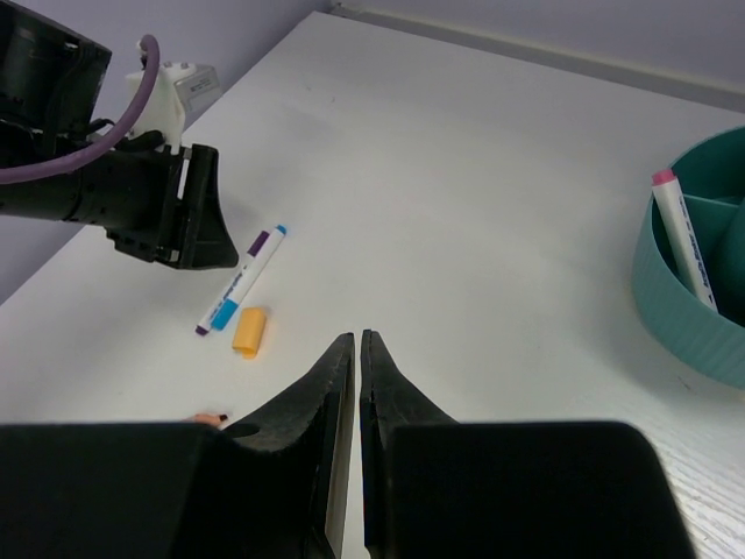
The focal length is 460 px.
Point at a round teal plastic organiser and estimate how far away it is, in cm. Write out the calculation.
Position in the image: (681, 316)
Edge pixels: (687, 151), (687, 363)
Apparent size = 363 - 151 = 212 px
True size ≈ 12.8 cm
Distance = focal length · true size / apparent size = 460 · 12.8 / 212 = 27.8 cm
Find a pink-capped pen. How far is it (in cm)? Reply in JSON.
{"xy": [687, 239], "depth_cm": 25.6}
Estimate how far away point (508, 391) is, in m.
0.33
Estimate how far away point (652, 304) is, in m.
0.28
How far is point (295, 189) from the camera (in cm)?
50.9
